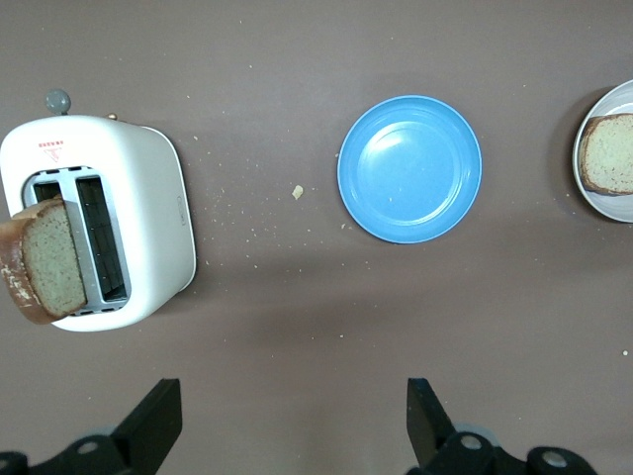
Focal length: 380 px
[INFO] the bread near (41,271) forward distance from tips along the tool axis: 17 cm
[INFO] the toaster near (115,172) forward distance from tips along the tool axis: 22 cm
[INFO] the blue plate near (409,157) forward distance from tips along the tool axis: 38 cm
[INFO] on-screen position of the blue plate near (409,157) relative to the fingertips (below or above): above
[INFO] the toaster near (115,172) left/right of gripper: left
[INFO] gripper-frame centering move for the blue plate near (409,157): 13 cm right, 15 cm up
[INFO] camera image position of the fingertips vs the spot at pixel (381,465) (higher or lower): higher
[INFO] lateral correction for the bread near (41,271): left
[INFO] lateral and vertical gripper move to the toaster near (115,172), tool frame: 19 cm left, 11 cm up
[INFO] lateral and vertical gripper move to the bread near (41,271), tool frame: 24 cm left, 2 cm up
